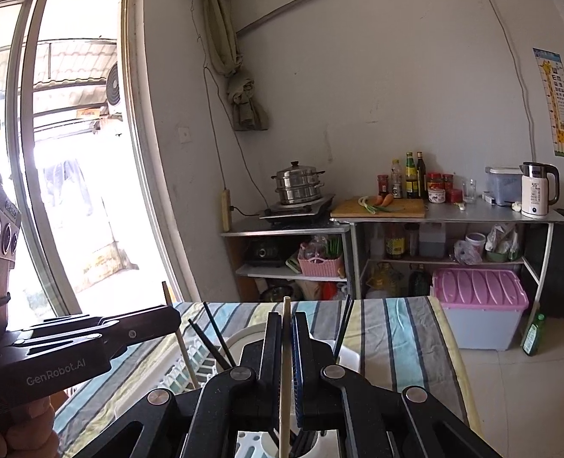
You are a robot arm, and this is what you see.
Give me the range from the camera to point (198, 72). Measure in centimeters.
about 129.4cm
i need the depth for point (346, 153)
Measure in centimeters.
about 150.7cm
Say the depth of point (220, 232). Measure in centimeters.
about 147.8cm
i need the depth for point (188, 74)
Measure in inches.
about 48.5in
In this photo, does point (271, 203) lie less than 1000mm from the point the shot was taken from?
no
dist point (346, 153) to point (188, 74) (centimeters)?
about 103.0cm
